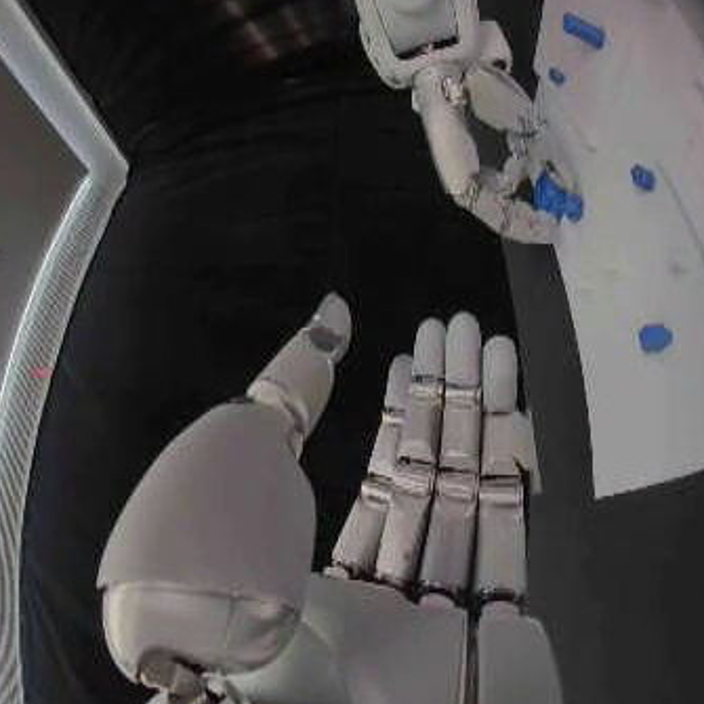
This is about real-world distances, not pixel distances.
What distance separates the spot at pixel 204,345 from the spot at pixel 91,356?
That's roughly 23.4 inches.

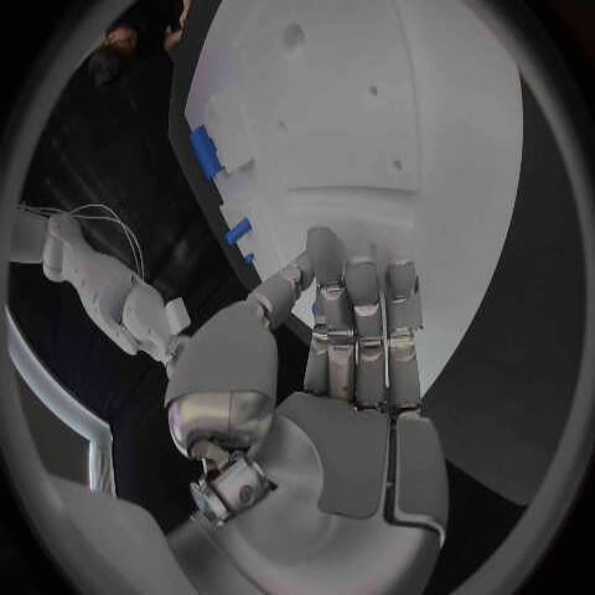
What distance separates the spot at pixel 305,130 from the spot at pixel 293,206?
That's roughly 2.5 inches.

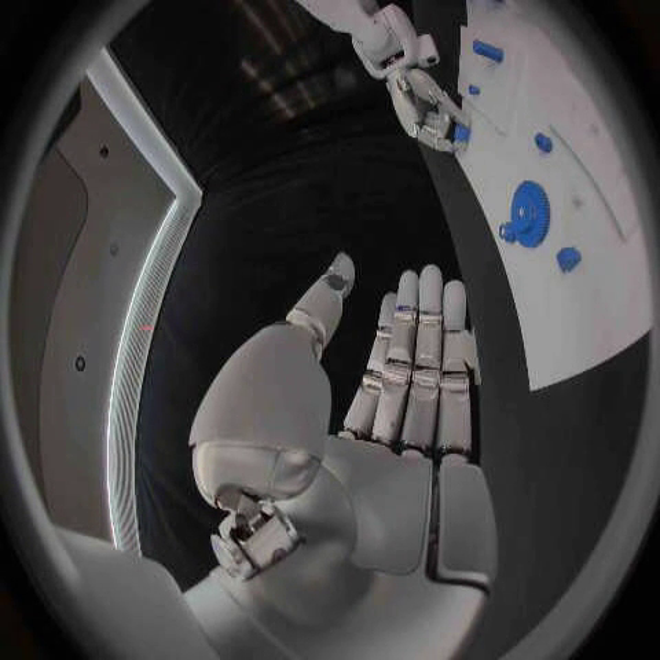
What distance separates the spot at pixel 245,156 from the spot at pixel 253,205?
That's roughly 23.1 inches.

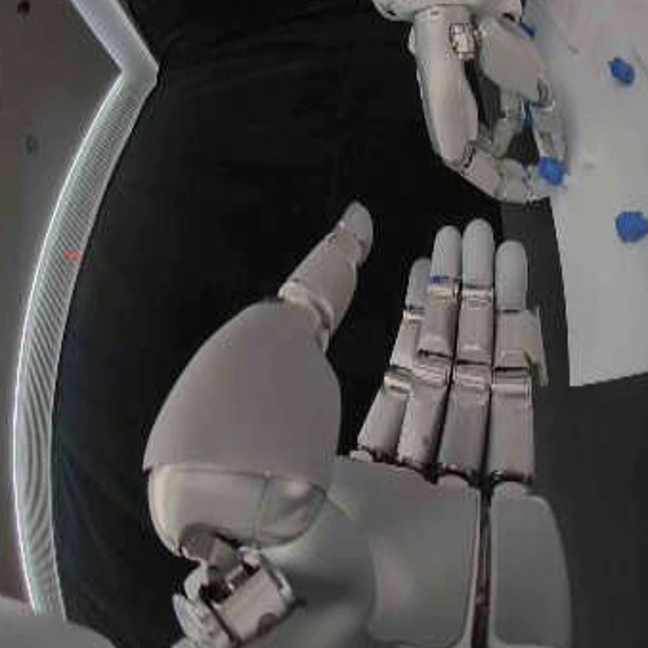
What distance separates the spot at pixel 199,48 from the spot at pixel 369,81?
That's roughly 46.7 inches.

